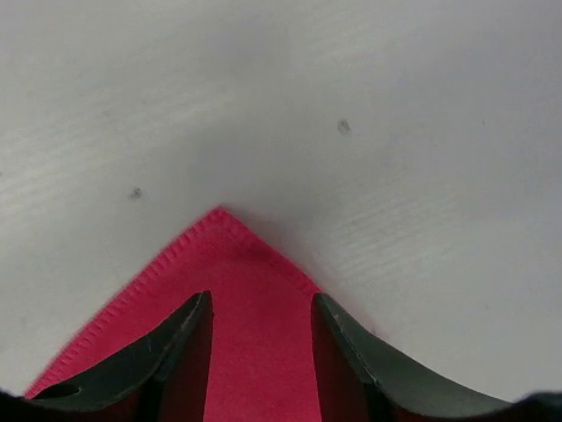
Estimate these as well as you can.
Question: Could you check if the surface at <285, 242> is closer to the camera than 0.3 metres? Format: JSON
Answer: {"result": true}

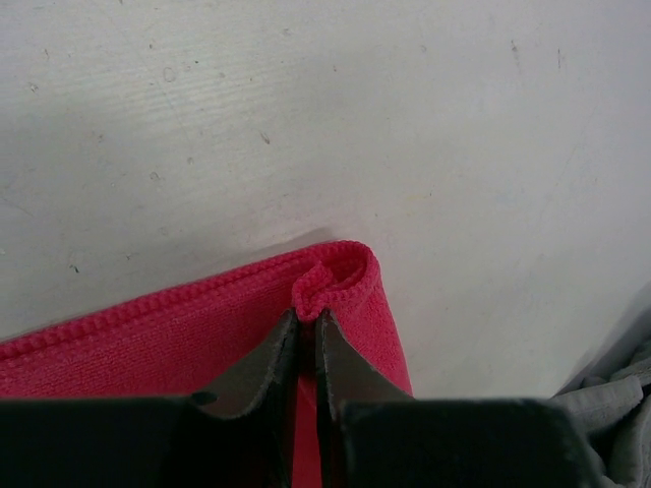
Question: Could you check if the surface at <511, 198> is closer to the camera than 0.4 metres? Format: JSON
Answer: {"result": true}

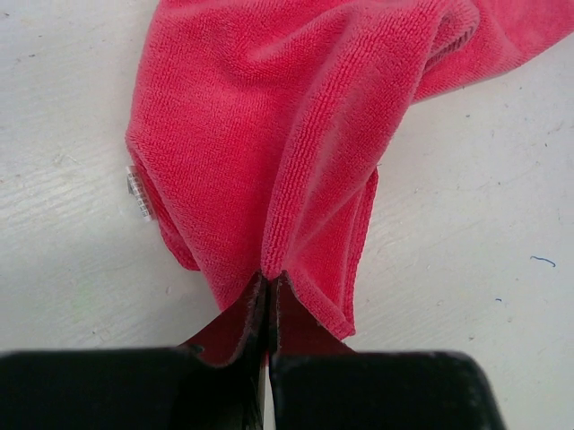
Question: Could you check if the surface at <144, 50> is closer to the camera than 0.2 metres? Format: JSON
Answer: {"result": true}

